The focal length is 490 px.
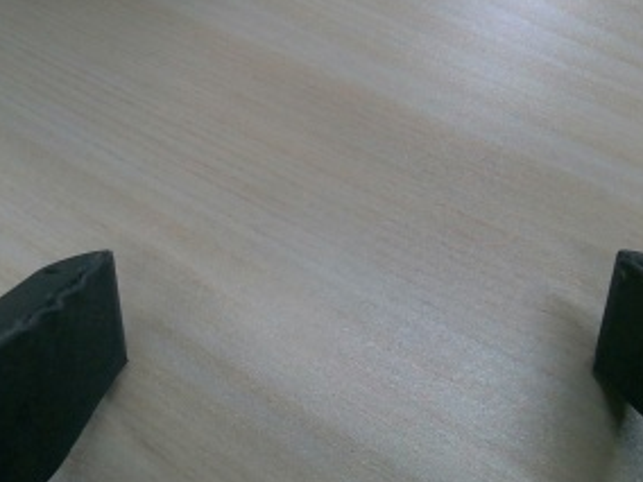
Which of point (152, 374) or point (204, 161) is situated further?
point (204, 161)

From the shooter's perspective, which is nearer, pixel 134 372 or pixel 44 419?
pixel 44 419

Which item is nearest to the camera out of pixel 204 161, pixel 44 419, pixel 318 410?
pixel 44 419

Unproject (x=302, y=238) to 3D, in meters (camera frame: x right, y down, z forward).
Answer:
(-0.004, -0.001, 0.113)

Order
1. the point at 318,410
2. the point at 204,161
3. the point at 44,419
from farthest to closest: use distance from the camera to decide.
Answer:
the point at 204,161 > the point at 318,410 > the point at 44,419

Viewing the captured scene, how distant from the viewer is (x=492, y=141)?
12.5 cm

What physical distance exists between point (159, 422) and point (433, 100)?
101 millimetres

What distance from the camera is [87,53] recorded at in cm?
13.6

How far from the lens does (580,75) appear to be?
13.6 cm

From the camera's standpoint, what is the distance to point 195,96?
0.426ft

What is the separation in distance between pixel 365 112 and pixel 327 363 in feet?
0.215

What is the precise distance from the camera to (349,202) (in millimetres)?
117

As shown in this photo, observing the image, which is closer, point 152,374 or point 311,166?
point 152,374

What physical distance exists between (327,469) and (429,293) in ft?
0.136

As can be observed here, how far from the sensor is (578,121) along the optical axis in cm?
12.9

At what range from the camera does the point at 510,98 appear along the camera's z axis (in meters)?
0.131

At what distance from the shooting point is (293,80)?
133 mm

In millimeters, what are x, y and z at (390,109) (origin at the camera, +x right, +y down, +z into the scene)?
(18, -35, 129)

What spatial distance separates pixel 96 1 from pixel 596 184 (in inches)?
5.87

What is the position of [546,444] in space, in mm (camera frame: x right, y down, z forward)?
(43, 39, 96)

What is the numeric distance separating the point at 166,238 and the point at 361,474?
0.064 metres

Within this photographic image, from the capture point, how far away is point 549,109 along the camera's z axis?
130mm

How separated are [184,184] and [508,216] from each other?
77 millimetres
